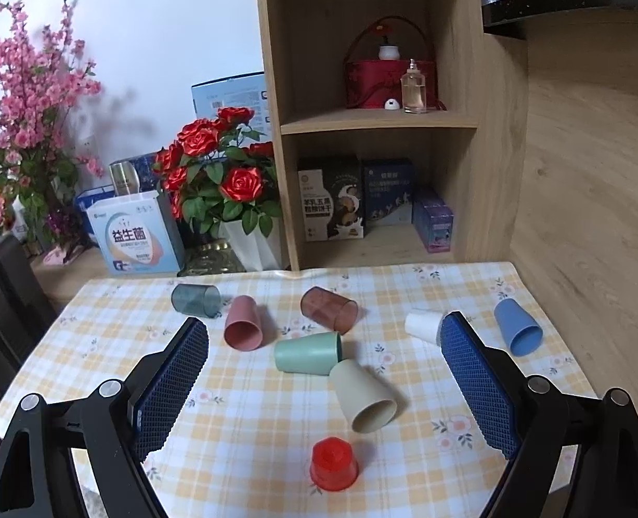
**Tell me if the white cup at [423, 326] is beyond 92 centimeters from the camera.**
No

**For this image, determine the depth of the red cup at [333, 464].**
31.9 centimeters, roughly.

**What's the spatial distance between the white cup at [423, 326] and the red cup at [333, 464]?**
Roughly 29.7 centimeters in a straight line.

**farther from camera: the tabletop at [552, 344] or the beige cup at [364, 397]?**
Probably the tabletop.

**What distance separates the tabletop at [552, 344] from the beige cup at [364, 397]?**
Straight line: 40.1 centimeters.

**distance camera the green cup at [307, 353]**
The depth is 49.4 centimeters.

**Please report the distance between the lens and point [149, 415].**
Roughly 7.2 centimeters from the viewpoint.

**Is it point [451, 441] or point [563, 307] that's farther from the camera?**
Point [563, 307] is further.

